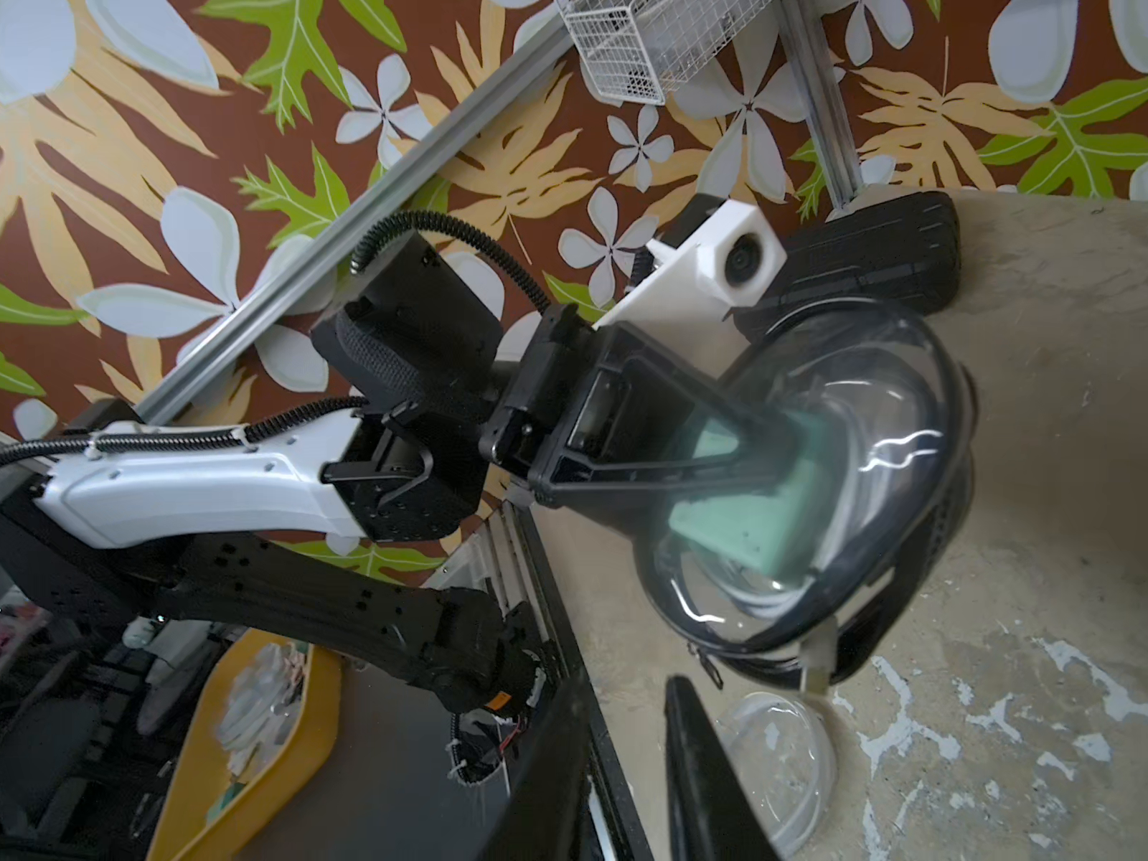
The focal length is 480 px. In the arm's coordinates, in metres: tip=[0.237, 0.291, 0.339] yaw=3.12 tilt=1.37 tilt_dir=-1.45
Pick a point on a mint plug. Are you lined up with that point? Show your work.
Mint plug: at (740, 514)
Spot straight below the gripper: below the picture
Offset right in the picture ≈ 0.024 m
Offset up in the picture ≈ 0.053 m
Picture right, in the arm's axes = (cos(yaw), sin(yaw)) = (cos(3.12), sin(3.12)) = (-1.000, 0.022)
Picture up, in the arm's axes = (-sin(yaw), cos(yaw)) = (-0.022, -1.000)
Move = offset right × picture right + offset up × picture up = 0.024 × (-1.000, 0.022) + 0.053 × (-0.022, -1.000) = (-0.025, -0.052) m
New position = tip + move = (0.237, 0.291) + (-0.025, -0.052) = (0.212, 0.239) m
Distance to move = √((-0.025)² + (-0.052)²) = 0.058 m
Lined up (within 0.02 m)? 0.058 ≥ 0.02, so no
